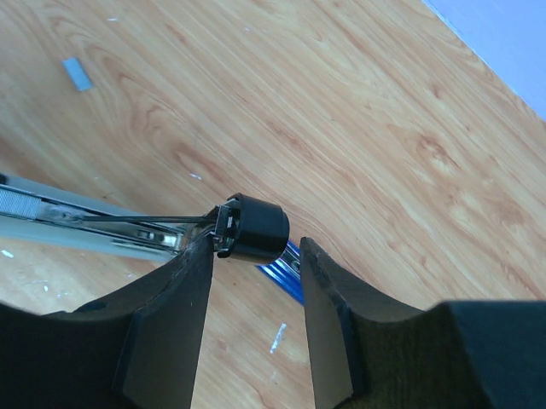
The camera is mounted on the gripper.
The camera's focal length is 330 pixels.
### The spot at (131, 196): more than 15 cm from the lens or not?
yep

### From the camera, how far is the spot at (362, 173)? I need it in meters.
It's 0.336 m away.

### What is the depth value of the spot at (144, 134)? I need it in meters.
0.289 m, roughly.

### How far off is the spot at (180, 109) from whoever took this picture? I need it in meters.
Roughly 0.301 m from the viewpoint.

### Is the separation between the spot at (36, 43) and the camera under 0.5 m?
yep

